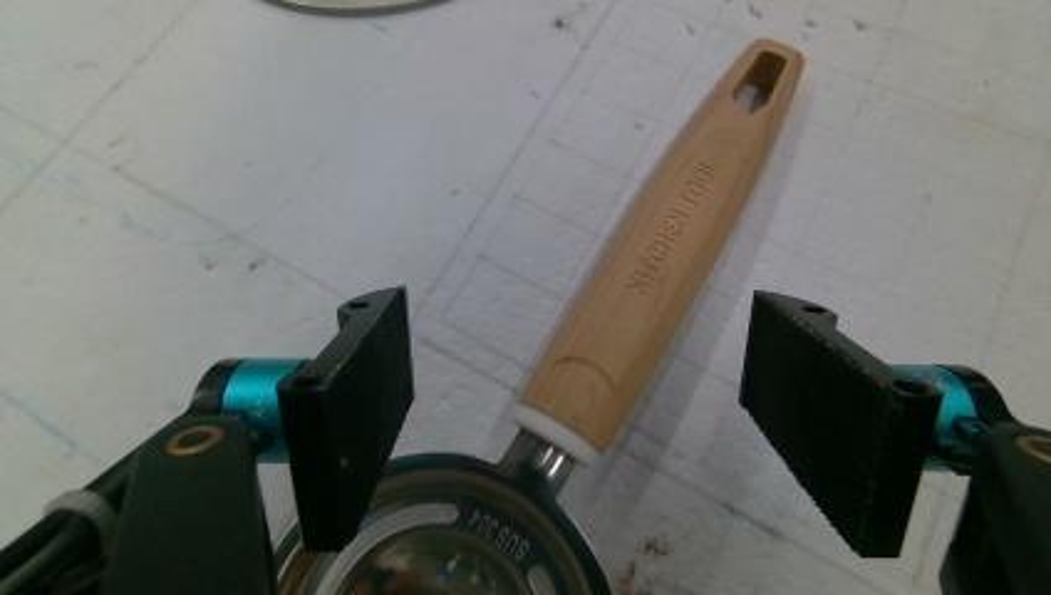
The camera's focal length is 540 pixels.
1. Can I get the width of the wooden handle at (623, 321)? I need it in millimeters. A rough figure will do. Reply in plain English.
Measured across, the wooden handle at (623, 321) comes to 22 mm.
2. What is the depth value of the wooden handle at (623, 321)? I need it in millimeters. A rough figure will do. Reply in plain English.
The wooden handle at (623, 321) is at a depth of 114 mm.
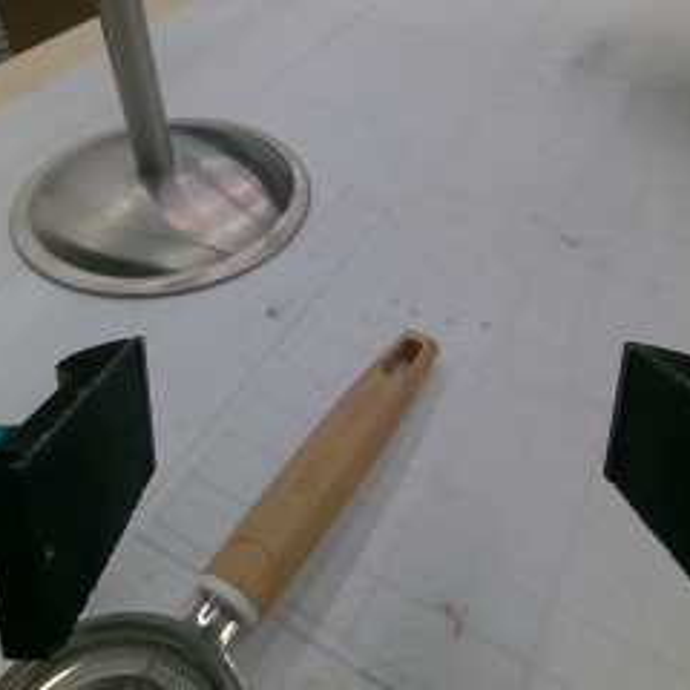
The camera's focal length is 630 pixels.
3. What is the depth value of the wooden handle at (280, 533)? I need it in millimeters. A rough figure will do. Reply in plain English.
The wooden handle at (280, 533) is at a depth of 177 mm.
